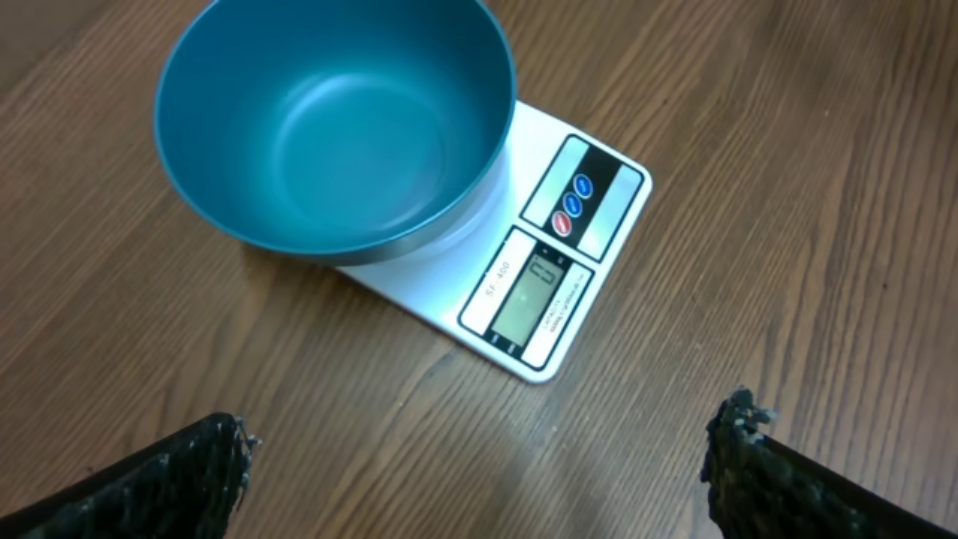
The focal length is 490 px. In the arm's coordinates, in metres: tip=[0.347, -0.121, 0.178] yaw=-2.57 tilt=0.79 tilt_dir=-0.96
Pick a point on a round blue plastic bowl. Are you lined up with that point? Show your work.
Round blue plastic bowl: at (337, 102)
Going straight down, the gripper lands at: (490, 442)
Error right in the image ≈ -0.092 m
Error up in the image ≈ 0.191 m
Image right, in the arm's axes = (cos(yaw), sin(yaw)) = (cos(-2.57), sin(-2.57)) = (-0.841, -0.541)
Image up, in the arm's axes = (-sin(yaw), cos(yaw)) = (0.541, -0.841)
Move = error right · image right + error up · image up = -0.092 · (-0.841, -0.541) + 0.191 · (0.541, -0.841) = (0.181, -0.111) m
New position = tip + move = (0.347, -0.121) + (0.181, -0.111) = (0.528, -0.232) m
Length of the move = √(0.181² + (-0.111)²) = 0.212 m
Lined up (within 0.02 m)? 0.212 ≥ 0.02, so no
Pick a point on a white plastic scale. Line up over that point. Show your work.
White plastic scale: at (500, 283)
Going straight down, the gripper lands at: (490, 442)
Error right in the image ≈ 0.006 m
Error up in the image ≈ 0.085 m
Image right, in the arm's axes = (cos(yaw), sin(yaw)) = (cos(-2.57), sin(-2.57)) = (-0.841, -0.541)
Image up, in the arm's axes = (-sin(yaw), cos(yaw)) = (0.541, -0.841)
Move = error right · image right + error up · image up = 0.006 · (-0.841, -0.541) + 0.085 · (0.541, -0.841) = (0.041, -0.075) m
New position = tip + move = (0.347, -0.121) + (0.041, -0.075) = (0.388, -0.196) m
Length of the move = √(0.041² + (-0.075)²) = 0.085 m
Lined up before moving (within 0.02 m)? 0.085 ≥ 0.02, so no
